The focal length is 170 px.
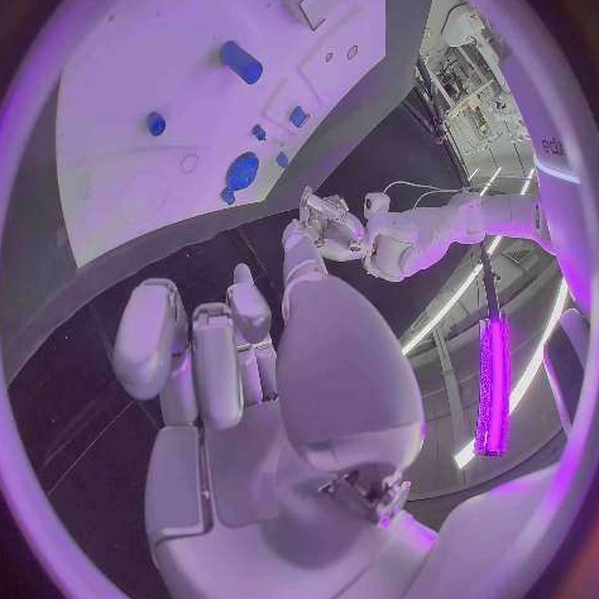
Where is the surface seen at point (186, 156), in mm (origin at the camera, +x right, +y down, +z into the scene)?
(-129, -132, 142)

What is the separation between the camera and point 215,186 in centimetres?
23.0

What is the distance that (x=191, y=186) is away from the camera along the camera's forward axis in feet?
0.613

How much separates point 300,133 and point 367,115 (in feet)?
1.001

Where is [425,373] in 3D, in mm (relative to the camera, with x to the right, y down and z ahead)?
(2193, 1027, 2406)

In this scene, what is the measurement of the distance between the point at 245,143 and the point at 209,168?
0.205 feet

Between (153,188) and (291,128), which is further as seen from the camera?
(291,128)

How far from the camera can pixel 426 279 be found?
1102 mm

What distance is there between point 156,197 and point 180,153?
0.054 m

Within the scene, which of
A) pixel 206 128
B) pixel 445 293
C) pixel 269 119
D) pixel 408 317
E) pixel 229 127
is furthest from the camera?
pixel 445 293

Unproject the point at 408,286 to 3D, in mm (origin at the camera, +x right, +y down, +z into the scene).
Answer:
(807, -77, 1112)

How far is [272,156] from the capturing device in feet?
0.915

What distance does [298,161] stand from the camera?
1.232 ft

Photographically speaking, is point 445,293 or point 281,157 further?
point 445,293

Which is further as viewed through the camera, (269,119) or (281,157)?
(281,157)

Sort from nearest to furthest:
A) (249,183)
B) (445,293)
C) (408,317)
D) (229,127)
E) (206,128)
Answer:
(206,128) → (229,127) → (249,183) → (408,317) → (445,293)

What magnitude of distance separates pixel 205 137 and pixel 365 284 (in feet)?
3.652

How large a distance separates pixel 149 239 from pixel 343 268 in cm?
99.6

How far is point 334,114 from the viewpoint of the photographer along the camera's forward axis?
11.15 inches

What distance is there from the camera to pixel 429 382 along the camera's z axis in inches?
89.44

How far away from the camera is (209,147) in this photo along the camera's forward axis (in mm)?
156

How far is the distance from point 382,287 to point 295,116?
3.576ft

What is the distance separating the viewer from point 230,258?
76.1 cm
